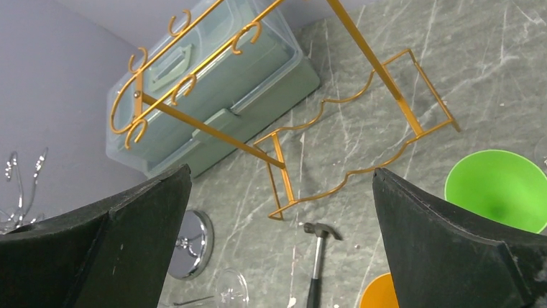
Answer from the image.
Query: If this photo were rotated 180 degrees, would the green cup end up left of centre?
Result: Yes.
Query: Which side of the green cup do I nudge, left or right, so it ends up farther from the middle of the image?
Result: Left.
